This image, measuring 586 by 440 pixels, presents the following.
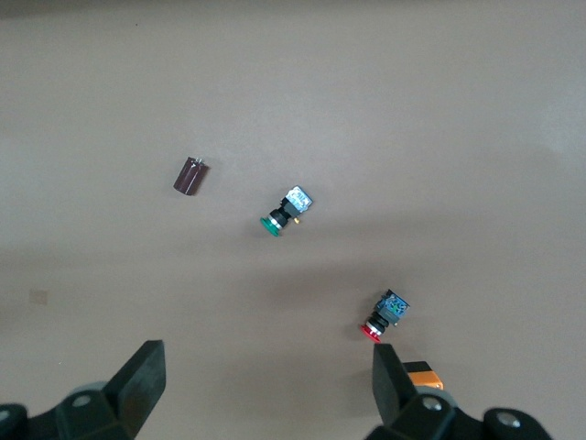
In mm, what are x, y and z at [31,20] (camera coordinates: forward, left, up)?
(515, 386, 294)

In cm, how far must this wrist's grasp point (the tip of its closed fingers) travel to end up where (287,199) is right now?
36.7

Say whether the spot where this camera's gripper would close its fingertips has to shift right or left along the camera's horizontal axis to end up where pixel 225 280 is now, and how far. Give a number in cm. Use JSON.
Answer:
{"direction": "left", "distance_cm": 9.9}

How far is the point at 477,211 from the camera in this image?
1.792ft

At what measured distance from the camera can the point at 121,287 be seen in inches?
22.12

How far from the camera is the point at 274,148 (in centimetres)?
53.5

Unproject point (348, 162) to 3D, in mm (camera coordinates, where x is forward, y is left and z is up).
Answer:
(537, -80, 89)

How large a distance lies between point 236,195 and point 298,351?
0.27 m

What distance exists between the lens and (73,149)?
21.11 inches

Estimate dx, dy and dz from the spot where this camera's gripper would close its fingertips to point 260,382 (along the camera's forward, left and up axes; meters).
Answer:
(0.417, 0.047, -0.206)

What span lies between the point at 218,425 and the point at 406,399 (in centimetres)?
58.1

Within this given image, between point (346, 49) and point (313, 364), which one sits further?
point (313, 364)

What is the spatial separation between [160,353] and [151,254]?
44.4cm

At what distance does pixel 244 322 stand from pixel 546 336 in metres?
0.49

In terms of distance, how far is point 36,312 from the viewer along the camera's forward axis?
0.57m

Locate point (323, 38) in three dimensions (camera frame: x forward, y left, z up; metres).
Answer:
(0.517, -0.042, 0.267)

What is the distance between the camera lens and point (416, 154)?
53.6 centimetres

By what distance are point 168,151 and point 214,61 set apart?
5.91 inches

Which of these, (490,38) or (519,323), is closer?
(490,38)

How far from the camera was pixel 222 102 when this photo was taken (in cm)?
52.7

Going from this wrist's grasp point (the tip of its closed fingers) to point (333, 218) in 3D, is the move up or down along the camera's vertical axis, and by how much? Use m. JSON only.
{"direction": "up", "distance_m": 0.064}

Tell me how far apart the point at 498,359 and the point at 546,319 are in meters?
0.10

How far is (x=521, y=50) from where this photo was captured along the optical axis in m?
0.52

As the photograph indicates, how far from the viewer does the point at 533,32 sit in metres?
0.52
